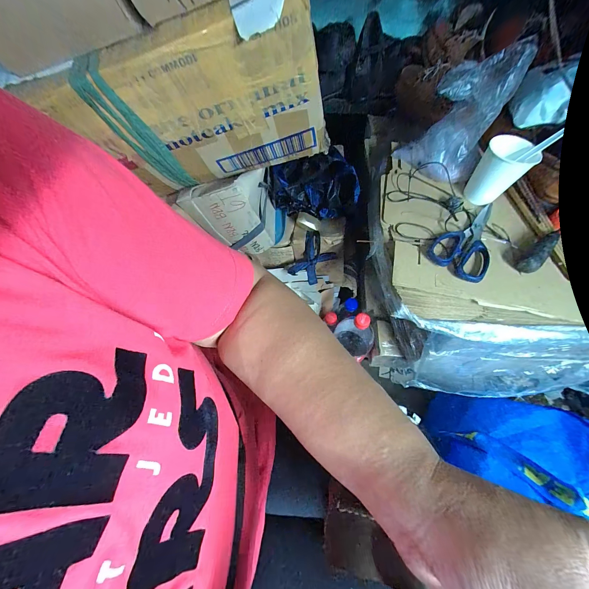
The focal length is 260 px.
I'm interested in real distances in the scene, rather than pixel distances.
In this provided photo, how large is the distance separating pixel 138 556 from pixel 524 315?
1.584ft

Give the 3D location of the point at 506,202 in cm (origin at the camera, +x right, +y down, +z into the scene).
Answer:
(35.7, -15.5, 44.0)

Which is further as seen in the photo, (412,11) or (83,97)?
(412,11)

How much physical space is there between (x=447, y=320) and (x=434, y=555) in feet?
1.112

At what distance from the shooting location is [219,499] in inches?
7.43

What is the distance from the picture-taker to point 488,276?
378 mm

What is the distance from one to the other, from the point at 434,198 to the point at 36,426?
0.549m

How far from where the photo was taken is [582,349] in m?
0.382

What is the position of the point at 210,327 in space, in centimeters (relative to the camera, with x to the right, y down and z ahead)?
(-6.6, 2.6, 20.6)

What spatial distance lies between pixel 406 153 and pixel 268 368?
493 millimetres

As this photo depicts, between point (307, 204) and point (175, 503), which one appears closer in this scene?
point (175, 503)

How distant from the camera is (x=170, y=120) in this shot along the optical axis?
1.114 feet

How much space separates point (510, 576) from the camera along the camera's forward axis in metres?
0.102

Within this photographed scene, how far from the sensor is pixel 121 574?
12.1cm

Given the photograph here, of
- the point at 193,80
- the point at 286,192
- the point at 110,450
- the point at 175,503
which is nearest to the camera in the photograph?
the point at 110,450

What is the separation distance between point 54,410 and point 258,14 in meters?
0.373

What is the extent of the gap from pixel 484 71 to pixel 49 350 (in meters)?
0.568

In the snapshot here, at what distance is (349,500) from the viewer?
220 mm

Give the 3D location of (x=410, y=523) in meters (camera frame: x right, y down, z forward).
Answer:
(0.057, 0.114, 0.130)

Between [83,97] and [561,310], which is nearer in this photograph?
[83,97]

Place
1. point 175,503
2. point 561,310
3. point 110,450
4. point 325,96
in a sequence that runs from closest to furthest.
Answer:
point 110,450
point 175,503
point 561,310
point 325,96

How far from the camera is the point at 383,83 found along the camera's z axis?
65.6 cm

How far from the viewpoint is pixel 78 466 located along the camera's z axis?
4.53 inches
